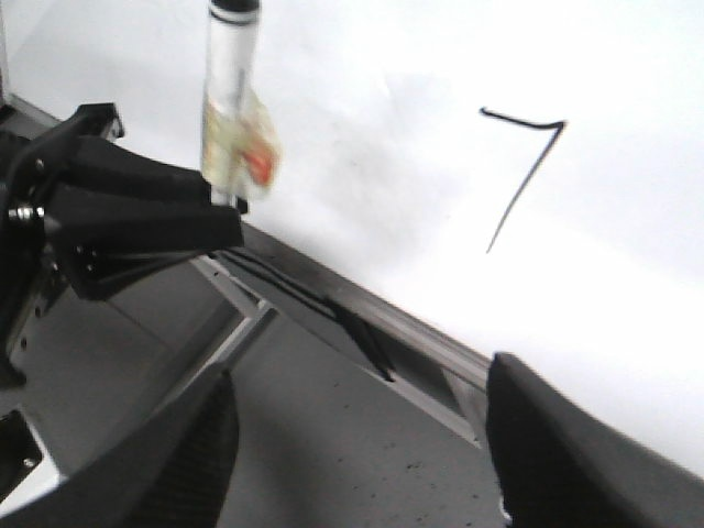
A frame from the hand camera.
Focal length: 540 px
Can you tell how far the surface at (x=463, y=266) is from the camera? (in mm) It's roughly 299 millimeters from the lens.
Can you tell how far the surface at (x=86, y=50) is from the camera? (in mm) It's roughly 553 millimeters from the lens.
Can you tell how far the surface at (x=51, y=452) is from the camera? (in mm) It's roughly 532 millimeters from the lens.
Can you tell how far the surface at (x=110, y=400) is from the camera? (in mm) It's roughly 1296 millimeters from the lens.
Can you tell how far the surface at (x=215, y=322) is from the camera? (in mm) It's roughly 1414 millimeters from the lens.
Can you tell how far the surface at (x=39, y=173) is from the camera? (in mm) It's roughly 216 millimeters from the lens.
